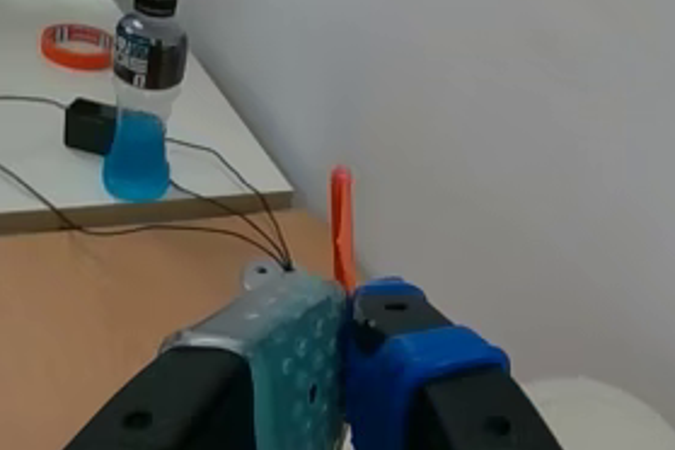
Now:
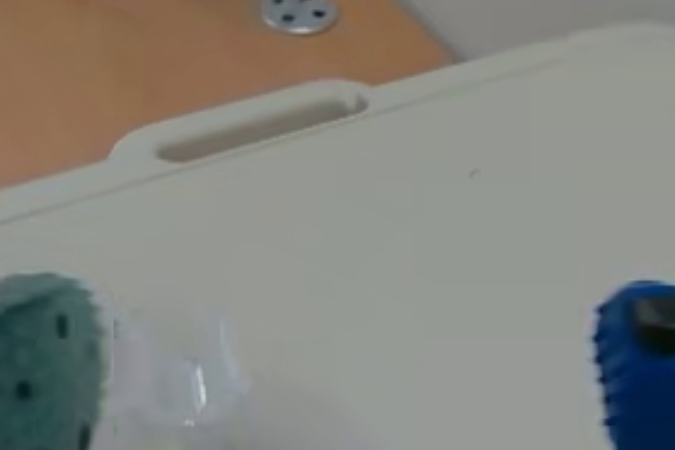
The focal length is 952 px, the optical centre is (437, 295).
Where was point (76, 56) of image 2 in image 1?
[69, 305]
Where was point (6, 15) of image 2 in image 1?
[12, 257]
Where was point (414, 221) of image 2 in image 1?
out of view
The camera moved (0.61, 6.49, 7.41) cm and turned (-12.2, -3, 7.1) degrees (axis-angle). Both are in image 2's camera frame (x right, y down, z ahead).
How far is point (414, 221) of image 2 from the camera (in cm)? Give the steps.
In image 1: out of view, so can't triangulate
Depth ~ 42.2 cm
